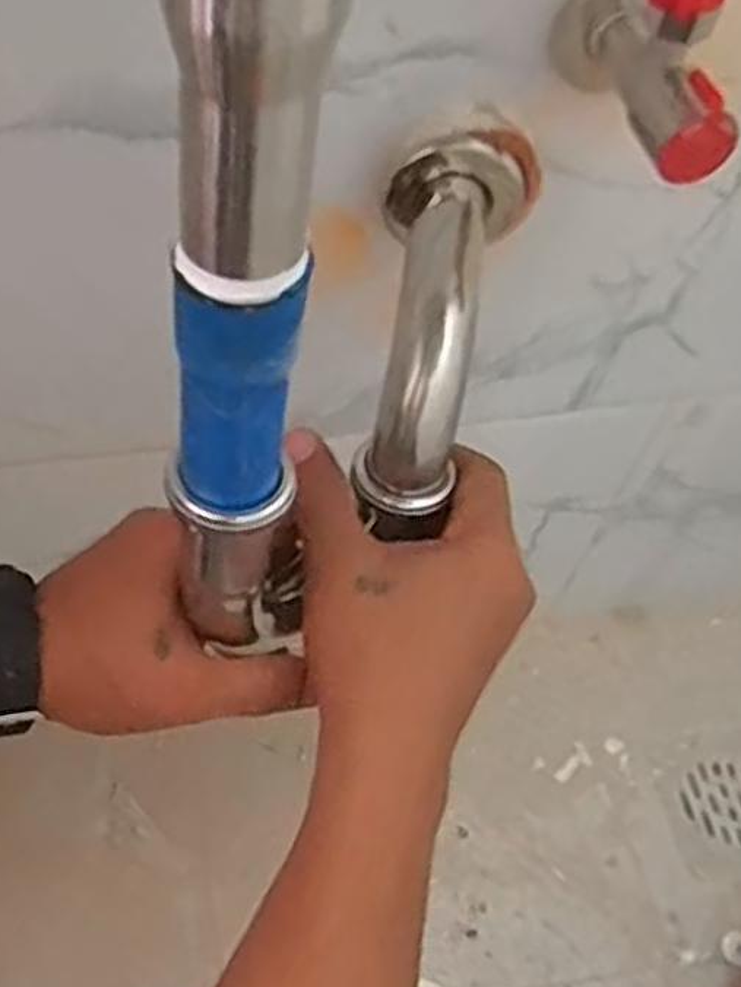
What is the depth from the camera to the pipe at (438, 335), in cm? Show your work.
Edge pixels: (489, 128), (376, 538)
True size parallel to the image plane ≈ 17.3 cm
Size in pixels = √((489 − 376)² + (538 − 128)²) = 425 px
Focal length ≈ 1050 px
Distance = focal length × true size / size in pixels = 1050 × 17.3 / 425 = 42.7 cm
